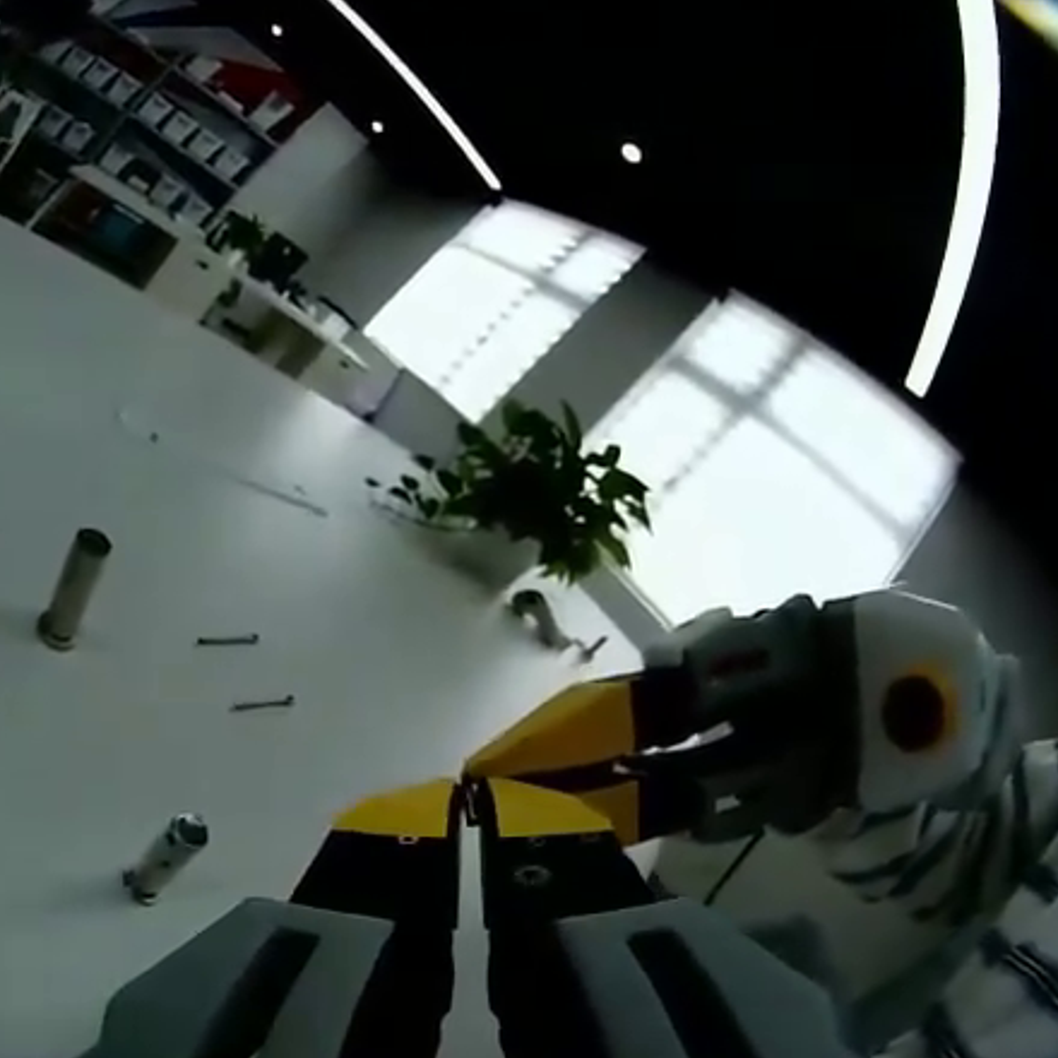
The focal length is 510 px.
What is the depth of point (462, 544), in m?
0.966
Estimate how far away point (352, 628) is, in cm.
45.7
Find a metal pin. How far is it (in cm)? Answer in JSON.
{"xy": [87, 549], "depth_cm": 18.2}
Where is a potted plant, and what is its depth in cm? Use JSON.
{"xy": [520, 498], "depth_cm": 92.5}
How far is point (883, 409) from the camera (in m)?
1.987
